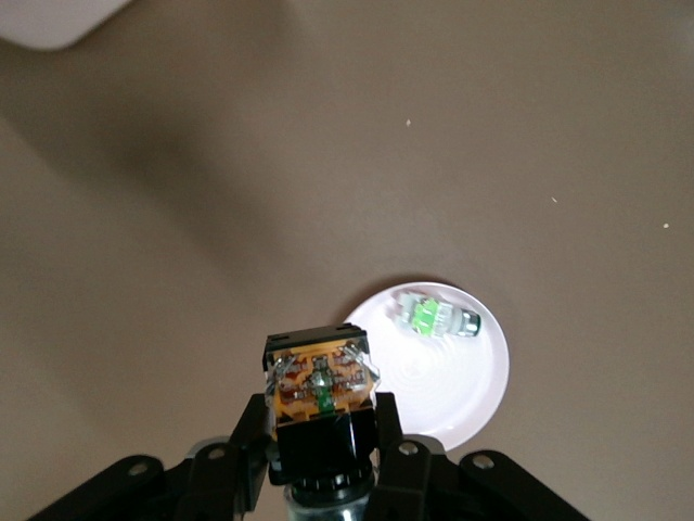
Operator: Which one's further back, the point at [72, 78] or the point at [271, 402]? Reply in plain English.
Robot: Between the point at [72, 78] and the point at [271, 402], the greater distance from the camera belongs to the point at [72, 78].
Operator: Given the point at [358, 366] and the point at [203, 159], return the one farther from the camera. Reply in plain English.
Robot: Of the point at [358, 366] and the point at [203, 159], the one with the larger depth is the point at [203, 159].
Operator: Farther one, the point at [164, 269] or the point at [392, 429]? Reply in plain English.
Robot: Of the point at [164, 269] and the point at [392, 429], the one with the larger depth is the point at [164, 269].
